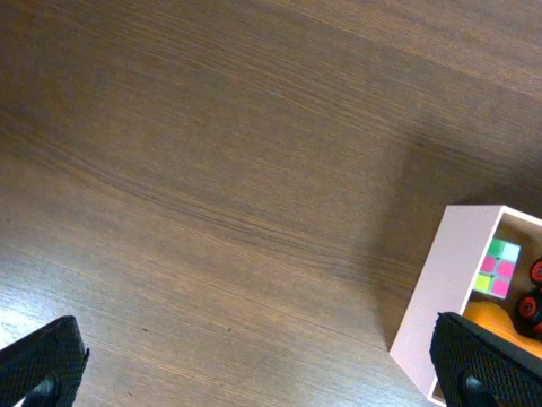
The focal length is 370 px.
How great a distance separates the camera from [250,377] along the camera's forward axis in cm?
42.7

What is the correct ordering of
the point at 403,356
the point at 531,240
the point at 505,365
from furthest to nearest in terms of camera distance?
the point at 531,240
the point at 403,356
the point at 505,365

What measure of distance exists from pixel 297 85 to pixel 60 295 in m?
0.376

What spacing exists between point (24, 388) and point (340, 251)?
38.3 cm

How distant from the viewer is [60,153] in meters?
0.431

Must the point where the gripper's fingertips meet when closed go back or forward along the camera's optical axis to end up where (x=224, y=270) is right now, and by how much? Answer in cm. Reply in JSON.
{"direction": "forward", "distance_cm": 33.4}

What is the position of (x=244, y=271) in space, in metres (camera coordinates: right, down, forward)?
(-0.031, 0.080, 0.429)

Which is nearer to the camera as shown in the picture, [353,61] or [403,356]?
[403,356]

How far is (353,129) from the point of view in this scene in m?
0.434

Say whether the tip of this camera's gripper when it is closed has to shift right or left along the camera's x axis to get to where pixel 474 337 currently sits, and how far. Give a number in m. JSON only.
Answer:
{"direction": "right", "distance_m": 0.047}

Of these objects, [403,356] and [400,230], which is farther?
[400,230]

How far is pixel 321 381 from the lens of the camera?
427 mm

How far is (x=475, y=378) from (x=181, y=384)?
0.416 meters

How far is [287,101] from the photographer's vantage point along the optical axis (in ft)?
1.425

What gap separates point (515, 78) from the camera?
43.7 cm

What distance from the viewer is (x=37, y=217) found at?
0.429m

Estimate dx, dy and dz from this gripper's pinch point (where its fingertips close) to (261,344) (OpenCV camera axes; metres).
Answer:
(-0.008, 0.130, 0.333)

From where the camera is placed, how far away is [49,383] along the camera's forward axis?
0.260 feet

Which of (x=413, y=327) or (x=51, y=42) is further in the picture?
(x=51, y=42)

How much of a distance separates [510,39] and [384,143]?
196 millimetres

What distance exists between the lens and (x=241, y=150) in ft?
1.419

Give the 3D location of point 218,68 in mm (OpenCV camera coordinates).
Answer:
(-63, -161, 435)

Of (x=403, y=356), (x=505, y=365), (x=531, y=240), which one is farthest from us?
(x=531, y=240)

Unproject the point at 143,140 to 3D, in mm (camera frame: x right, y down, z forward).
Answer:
(-151, -74, 432)

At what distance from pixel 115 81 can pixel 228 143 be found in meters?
0.155

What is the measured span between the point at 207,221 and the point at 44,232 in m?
0.196

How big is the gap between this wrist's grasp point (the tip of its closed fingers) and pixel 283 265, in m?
0.337
